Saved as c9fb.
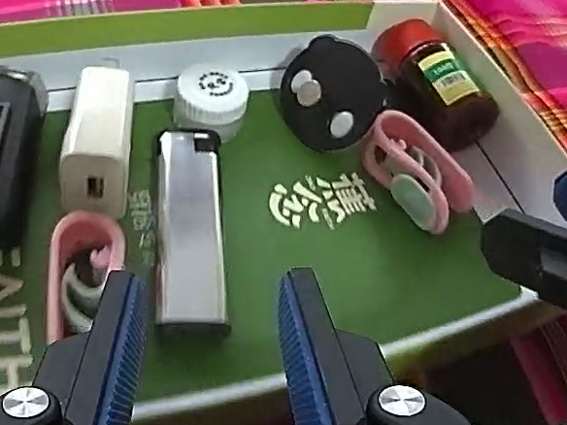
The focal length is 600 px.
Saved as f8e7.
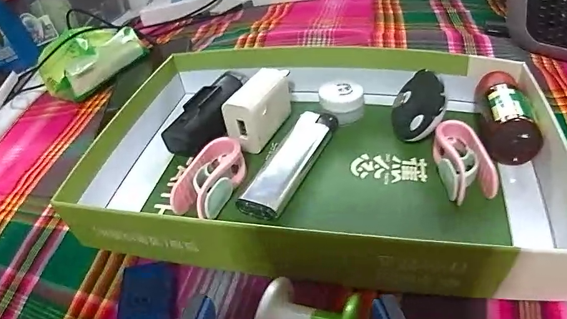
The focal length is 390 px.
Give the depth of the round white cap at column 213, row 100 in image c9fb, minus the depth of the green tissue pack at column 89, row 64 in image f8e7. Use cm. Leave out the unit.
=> -9.7
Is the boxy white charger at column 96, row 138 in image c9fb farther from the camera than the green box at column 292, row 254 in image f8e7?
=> yes
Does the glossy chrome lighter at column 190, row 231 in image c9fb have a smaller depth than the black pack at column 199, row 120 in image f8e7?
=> yes
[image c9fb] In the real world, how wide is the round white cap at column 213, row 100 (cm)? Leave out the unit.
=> 2.6
